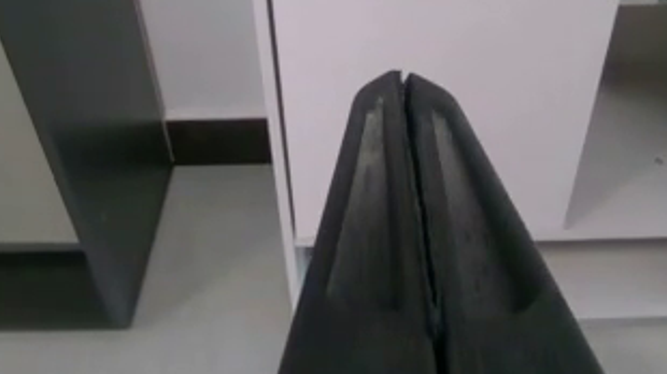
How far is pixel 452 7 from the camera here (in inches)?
21.48

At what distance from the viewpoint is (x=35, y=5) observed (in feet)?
1.977

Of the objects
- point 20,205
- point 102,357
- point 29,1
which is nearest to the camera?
point 29,1

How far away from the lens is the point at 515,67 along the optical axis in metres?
0.584

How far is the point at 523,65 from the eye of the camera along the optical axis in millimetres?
582

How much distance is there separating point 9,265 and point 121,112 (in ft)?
0.713

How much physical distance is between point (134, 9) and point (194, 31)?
0.082 metres

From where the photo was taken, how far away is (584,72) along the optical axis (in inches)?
22.94

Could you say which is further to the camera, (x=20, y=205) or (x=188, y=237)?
(x=188, y=237)

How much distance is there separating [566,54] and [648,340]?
1.365ft

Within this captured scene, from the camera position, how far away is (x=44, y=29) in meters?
0.623

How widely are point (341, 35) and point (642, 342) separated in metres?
0.523

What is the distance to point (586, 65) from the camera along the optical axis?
579 millimetres

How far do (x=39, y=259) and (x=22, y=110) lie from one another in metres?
0.273

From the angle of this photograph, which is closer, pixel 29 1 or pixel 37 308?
pixel 29 1

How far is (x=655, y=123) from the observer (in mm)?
823

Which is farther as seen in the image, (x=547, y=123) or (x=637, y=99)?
(x=637, y=99)

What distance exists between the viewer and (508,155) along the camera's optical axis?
2.127 feet

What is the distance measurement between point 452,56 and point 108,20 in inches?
15.99

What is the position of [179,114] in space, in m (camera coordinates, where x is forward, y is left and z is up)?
(1.001, 0.219, 0.101)

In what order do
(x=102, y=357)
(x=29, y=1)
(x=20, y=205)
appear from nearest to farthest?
(x=29, y=1)
(x=20, y=205)
(x=102, y=357)

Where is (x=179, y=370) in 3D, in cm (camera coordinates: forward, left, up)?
(82.0, 17.4, -20.3)

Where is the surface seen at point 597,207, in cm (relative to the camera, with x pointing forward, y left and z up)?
(75.1, -27.1, -2.1)
